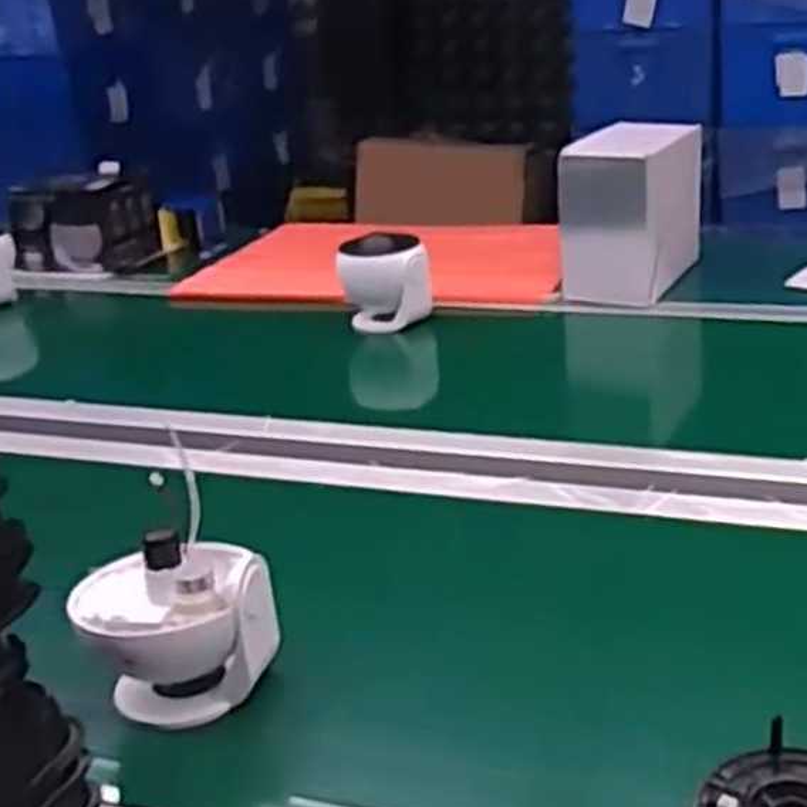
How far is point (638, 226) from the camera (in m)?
1.385
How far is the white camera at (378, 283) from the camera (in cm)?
139.4
